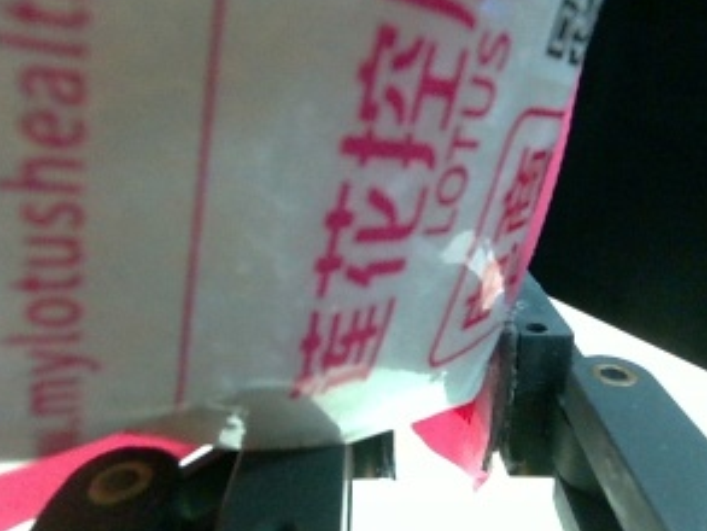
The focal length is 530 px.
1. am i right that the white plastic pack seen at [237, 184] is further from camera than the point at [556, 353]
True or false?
false
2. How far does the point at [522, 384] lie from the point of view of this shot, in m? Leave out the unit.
0.077
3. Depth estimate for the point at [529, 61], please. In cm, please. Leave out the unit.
5.1
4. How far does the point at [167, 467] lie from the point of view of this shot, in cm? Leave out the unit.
6.4
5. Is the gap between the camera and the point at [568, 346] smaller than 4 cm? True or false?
false
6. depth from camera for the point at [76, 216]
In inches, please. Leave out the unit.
1.7
